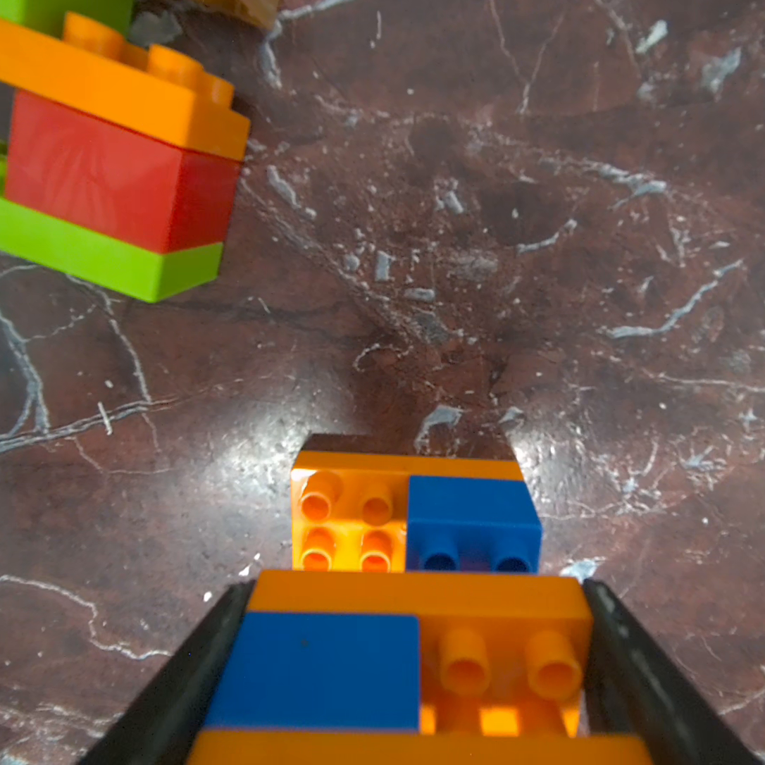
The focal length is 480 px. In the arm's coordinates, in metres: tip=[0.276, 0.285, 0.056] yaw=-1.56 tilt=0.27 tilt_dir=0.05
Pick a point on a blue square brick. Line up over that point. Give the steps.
Blue square brick: pixel (314, 672)
Where the gripper would land: (416, 606)
Error right in the picture ≈ -0.016 m
Error up in the picture ≈ 0.005 m (measured parallel to the ground, though from here the point appears below the landing spot)
Picture right, in the arm's axes = (cos(yaw), sin(yaw)) = (cos(-1.56), sin(-1.56)) = (0.011, -1.000)
Picture up, in the arm's axes = (-sin(yaw), cos(yaw)) = (1.000, 0.011)
Move = error right · picture right + error up · picture up = -0.016 · (0.011, -1.000) + 0.005 · (1.000, 0.011) = (0.005, 0.016) m
Target = tip + move = (0.276, 0.285) + (0.005, 0.016) = (0.281, 0.301) m
Distance to move = √(0.005² + 0.016²) = 0.017 m
Already lined up (within 0.02 m)? 0.017 < 0.02, so yes
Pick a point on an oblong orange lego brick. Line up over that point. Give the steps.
Oblong orange lego brick: pixel (150, 91)
Where the gripper would land: (416, 606)
Error right in the picture ≈ -0.049 m
Error up in the picture ≈ 0.092 m
Picture right, in the arm's axes = (cos(yaw), sin(yaw)) = (cos(-1.56), sin(-1.56)) = (0.011, -1.000)
Picture up, in the arm's axes = (-sin(yaw), cos(yaw)) = (1.000, 0.011)
Move = error right · picture right + error up · picture up = -0.049 · (0.011, -1.000) + 0.092 · (1.000, 0.011) = (0.091, 0.050) m
Target = tip + move = (0.276, 0.285) + (0.091, 0.050) = (0.367, 0.335) m
Distance to move = √(0.091² + 0.050²) = 0.104 m
Already lined up (within 0.02 m)? 0.104 ≥ 0.02, so no
